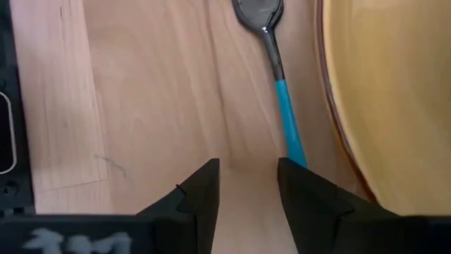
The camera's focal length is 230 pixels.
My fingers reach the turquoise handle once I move 0.023 m to the right, 0.005 m up and 0.001 m forward.
